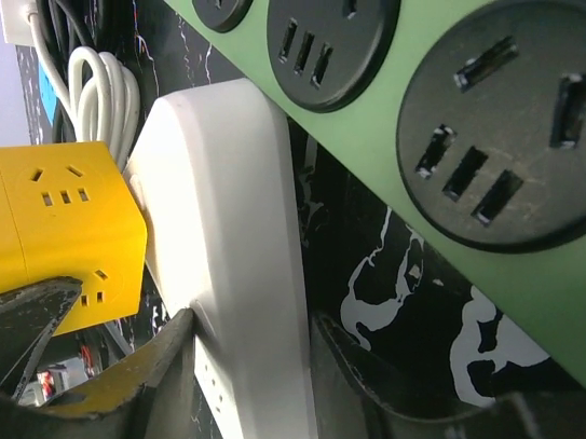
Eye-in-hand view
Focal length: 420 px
- Would a robot be mistaken if it reported that the green power strip @ (548, 290) appears left of the white triangular socket adapter @ (209, 169) in the camera image?
= yes
- Pulling the green power strip @ (548, 290) toward the side edge of the photo it's farthest from: left or right?
= left
- Rebuilding this photo as paper cutout layers, should the white triangular socket adapter @ (209, 169) be placed behind the green power strip @ (548, 290)?
= yes
- If I put my fingers on the left side of the white triangular socket adapter @ (209, 169), from the camera's view, are they between the white triangular socket adapter @ (209, 169) and the yellow plug @ (40, 213)?
= yes
- Were both items moved onto the same ray from the camera without changing their distances, which would be the occluder, the white triangular socket adapter @ (209, 169) or the green power strip @ (548, 290)?
= the green power strip
- Which has less clearance from the photo's bottom edge, the white triangular socket adapter @ (209, 169) or the green power strip @ (548, 290)?
= the green power strip
